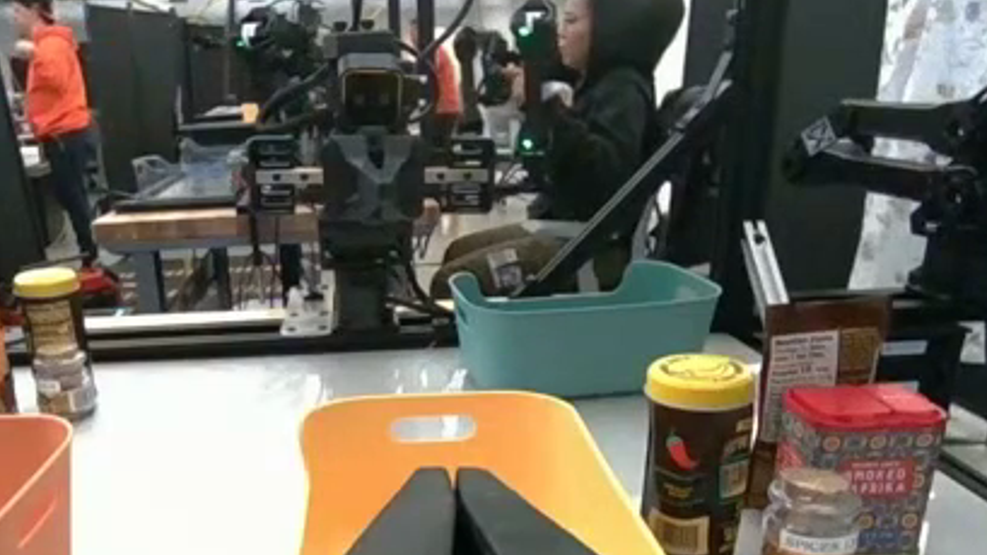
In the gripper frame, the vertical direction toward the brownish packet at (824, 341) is down.
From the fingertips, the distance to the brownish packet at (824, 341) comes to 15.2 inches.
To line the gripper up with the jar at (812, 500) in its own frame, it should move 7.3 inches to the right and 4.9 inches down.
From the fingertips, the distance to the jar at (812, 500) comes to 12.4 inches.
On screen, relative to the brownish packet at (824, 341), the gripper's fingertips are lower.
